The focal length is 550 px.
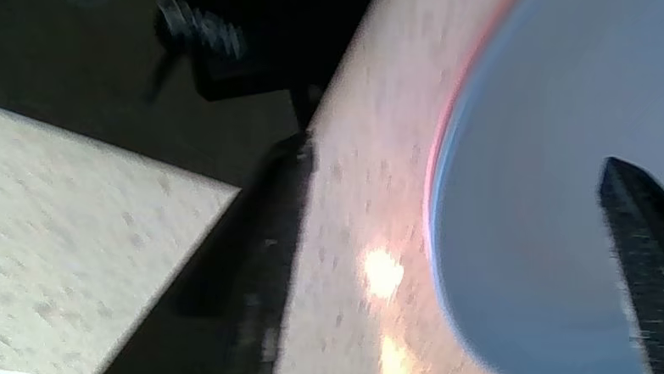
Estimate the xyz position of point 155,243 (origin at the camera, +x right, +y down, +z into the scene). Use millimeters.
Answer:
(-57, 19, 192)

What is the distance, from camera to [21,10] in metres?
0.15

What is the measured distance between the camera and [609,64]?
0.18 m

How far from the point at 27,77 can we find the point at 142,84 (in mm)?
28

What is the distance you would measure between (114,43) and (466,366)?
191 millimetres

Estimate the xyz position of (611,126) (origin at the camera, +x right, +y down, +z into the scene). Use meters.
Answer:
(0.101, -0.022, 0.188)

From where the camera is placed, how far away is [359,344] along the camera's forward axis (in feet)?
0.75

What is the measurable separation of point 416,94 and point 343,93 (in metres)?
0.02

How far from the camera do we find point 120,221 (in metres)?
0.19

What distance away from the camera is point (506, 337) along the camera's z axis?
0.670ft

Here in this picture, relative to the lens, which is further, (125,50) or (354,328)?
(354,328)

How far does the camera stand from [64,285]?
195 mm

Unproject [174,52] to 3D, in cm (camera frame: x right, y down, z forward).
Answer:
(-4.3, -3.7, 15.9)

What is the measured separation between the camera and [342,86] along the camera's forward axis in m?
0.17

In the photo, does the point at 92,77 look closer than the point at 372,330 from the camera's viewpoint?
Yes

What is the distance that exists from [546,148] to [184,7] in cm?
12.4

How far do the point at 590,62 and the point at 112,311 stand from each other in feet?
0.61

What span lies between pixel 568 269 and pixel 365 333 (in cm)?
8.6

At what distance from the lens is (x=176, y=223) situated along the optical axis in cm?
19.0

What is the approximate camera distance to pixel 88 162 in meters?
0.17
